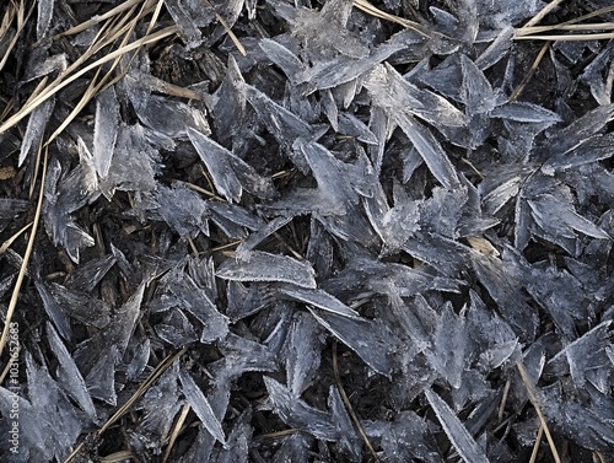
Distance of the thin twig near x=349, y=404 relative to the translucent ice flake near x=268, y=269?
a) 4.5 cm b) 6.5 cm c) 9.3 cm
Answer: b)
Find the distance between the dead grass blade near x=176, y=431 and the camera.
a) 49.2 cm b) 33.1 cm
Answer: a)
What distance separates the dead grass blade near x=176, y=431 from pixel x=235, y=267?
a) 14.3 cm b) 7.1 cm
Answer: b)
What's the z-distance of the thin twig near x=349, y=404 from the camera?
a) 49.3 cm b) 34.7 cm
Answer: a)
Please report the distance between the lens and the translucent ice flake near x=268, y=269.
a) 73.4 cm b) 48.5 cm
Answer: b)
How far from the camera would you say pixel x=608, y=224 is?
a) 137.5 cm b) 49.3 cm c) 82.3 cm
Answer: b)
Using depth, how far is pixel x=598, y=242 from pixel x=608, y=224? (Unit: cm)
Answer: 0.9 cm
